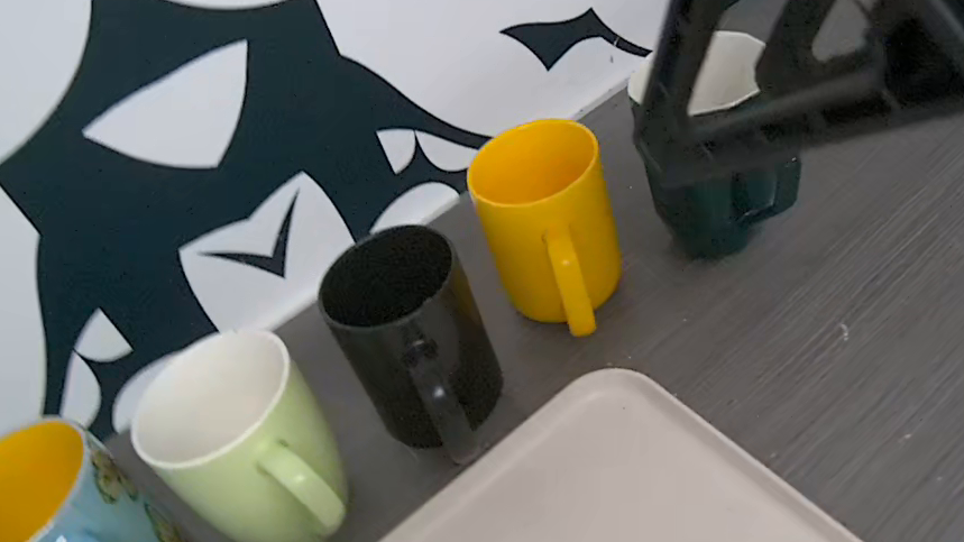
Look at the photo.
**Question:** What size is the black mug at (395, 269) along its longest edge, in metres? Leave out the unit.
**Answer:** 0.140

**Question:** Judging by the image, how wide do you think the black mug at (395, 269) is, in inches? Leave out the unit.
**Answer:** 2.9

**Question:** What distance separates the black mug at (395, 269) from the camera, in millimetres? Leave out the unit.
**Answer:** 451

